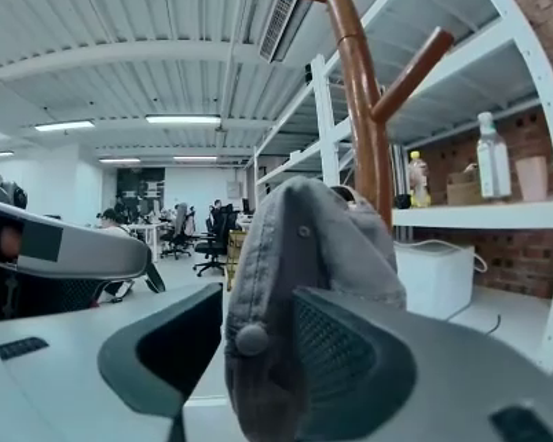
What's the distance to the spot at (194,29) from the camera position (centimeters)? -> It's roughly 144.6 cm from the lens.
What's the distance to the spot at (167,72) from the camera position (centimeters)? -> It's roughly 205.4 cm from the lens.
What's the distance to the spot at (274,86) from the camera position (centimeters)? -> It's roughly 264.8 cm from the lens.
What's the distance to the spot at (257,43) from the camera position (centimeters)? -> It's roughly 176.9 cm from the lens.
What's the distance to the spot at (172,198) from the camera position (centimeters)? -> It's roughly 402.0 cm from the lens.
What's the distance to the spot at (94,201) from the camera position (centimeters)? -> It's roughly 362.6 cm from the lens.
